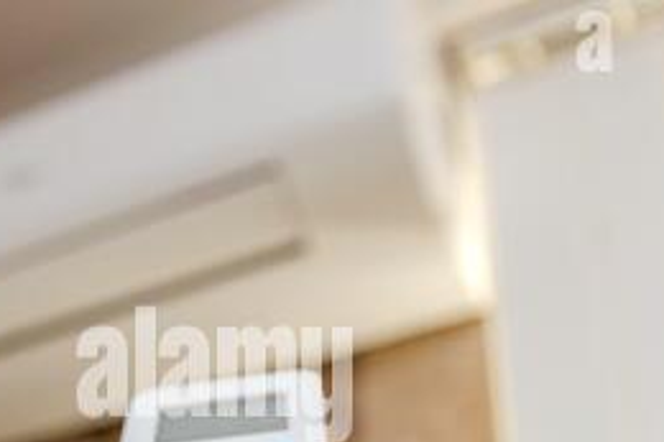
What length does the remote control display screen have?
around 0.037 metres
